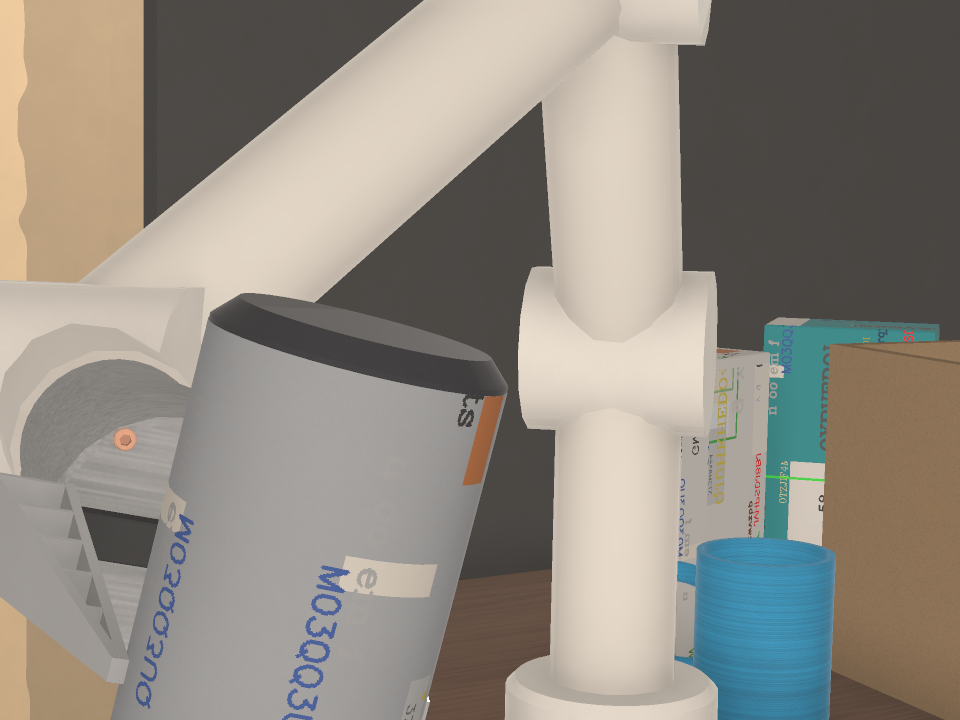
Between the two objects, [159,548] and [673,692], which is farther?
[673,692]

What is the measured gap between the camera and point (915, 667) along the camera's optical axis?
2.866 ft

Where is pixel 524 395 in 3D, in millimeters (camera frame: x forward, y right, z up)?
(755, 19, -15)

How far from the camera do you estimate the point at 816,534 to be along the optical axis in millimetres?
1100

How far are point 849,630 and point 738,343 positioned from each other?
0.34 m

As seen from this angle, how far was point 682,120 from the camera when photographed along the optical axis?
3.872ft

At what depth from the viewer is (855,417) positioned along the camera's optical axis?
911mm

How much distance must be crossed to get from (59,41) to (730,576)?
2611mm

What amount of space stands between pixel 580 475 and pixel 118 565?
1.247ft

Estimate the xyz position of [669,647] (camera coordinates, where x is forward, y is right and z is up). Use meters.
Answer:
(0.776, 0.082, -0.124)

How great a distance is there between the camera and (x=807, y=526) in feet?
3.61

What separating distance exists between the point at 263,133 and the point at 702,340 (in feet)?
0.74

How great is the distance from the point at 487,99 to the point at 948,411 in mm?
338

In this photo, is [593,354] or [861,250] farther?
[861,250]

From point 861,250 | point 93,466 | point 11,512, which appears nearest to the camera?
point 11,512

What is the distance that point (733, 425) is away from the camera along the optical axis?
3.175ft

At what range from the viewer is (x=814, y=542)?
110.1cm

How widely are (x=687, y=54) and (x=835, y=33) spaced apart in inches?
5.17

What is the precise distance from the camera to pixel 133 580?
1.321 ft

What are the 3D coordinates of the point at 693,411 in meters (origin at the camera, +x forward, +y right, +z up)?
(0.744, 0.089, -0.021)

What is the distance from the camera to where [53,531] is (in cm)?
36.9

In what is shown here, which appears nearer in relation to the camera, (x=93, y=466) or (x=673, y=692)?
(x=93, y=466)

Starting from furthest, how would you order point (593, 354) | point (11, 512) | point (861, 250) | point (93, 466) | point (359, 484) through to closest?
point (861, 250), point (593, 354), point (93, 466), point (11, 512), point (359, 484)
